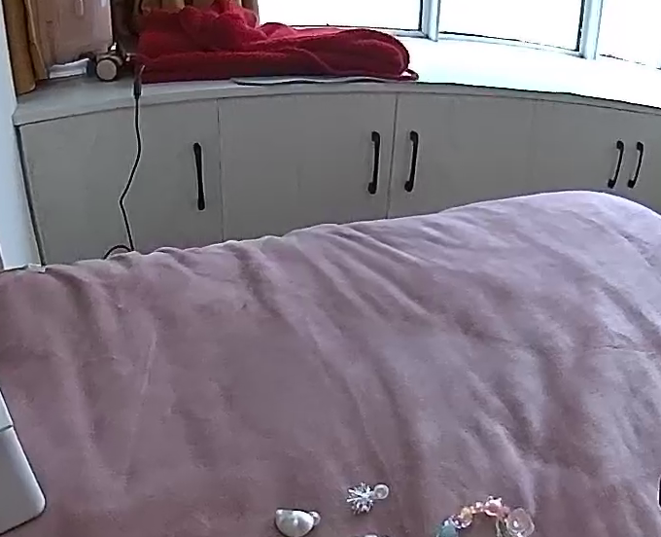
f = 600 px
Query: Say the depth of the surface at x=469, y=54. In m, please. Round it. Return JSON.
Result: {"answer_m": 1.6}
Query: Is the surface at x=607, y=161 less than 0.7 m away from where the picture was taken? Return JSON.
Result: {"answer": false}
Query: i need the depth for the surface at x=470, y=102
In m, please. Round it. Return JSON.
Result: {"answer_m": 1.2}
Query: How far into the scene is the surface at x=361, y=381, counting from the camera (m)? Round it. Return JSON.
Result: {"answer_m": 0.5}
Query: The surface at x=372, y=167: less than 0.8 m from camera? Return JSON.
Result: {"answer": false}
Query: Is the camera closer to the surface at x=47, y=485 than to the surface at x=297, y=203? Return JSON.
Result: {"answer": true}
